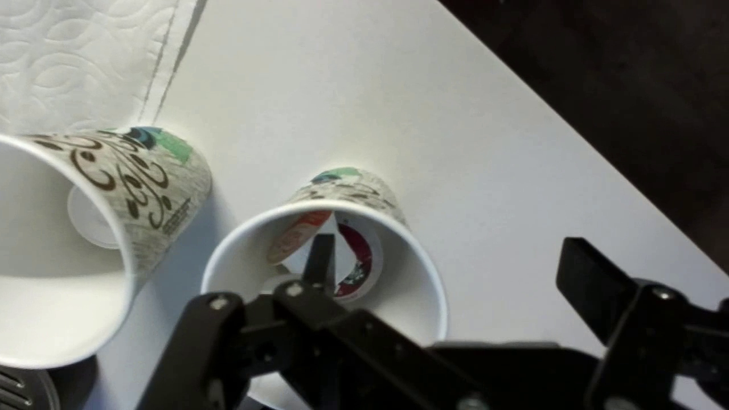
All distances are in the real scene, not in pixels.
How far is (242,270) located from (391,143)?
11.3 centimetres

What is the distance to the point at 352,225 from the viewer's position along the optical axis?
0.186 metres

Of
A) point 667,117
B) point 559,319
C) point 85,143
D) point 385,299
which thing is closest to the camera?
point 85,143

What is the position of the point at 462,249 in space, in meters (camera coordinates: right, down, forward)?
(0.059, 0.027, 0.259)

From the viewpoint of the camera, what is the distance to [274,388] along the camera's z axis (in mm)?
163

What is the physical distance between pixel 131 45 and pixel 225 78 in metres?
0.051

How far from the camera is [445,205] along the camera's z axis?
0.819 ft

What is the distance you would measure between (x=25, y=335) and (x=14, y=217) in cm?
5.1

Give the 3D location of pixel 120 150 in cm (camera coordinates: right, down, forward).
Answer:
(-10.2, -2.3, 17.2)

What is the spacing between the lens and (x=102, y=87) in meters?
0.231

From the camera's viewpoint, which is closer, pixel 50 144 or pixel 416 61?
pixel 50 144

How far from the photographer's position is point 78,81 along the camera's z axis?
0.755ft

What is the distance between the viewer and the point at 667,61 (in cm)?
94.7

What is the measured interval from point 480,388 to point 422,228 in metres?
0.183

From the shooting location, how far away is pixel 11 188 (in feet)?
0.579

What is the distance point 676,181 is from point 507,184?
41.12 inches

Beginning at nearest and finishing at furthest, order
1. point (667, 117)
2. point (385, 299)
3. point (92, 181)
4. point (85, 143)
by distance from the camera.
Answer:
point (92, 181) → point (85, 143) → point (385, 299) → point (667, 117)

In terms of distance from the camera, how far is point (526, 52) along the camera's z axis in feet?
3.117

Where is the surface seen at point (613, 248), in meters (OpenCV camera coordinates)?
(0.150, 0.026, 0.255)

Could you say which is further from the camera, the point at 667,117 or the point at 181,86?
the point at 667,117

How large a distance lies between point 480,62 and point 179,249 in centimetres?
21.1

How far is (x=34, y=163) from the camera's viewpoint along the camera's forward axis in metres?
0.179

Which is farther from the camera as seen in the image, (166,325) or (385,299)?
(166,325)
